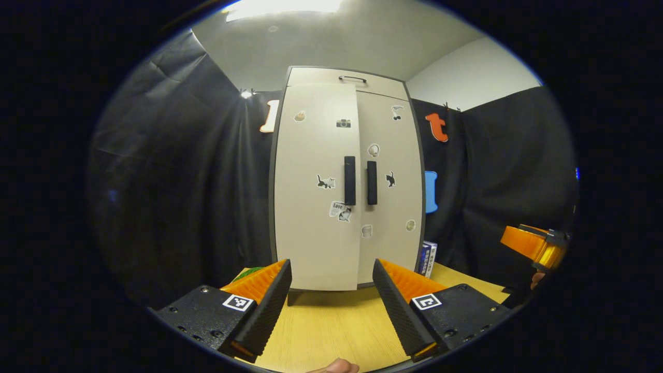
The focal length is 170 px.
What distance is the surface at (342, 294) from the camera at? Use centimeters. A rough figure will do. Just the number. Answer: 54
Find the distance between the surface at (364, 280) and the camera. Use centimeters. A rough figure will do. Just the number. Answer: 48
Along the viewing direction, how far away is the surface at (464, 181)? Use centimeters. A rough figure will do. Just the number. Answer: 88
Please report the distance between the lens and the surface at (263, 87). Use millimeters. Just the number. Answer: 1097
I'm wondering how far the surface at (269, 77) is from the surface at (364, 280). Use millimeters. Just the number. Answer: 1798
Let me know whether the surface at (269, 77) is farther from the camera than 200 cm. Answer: No
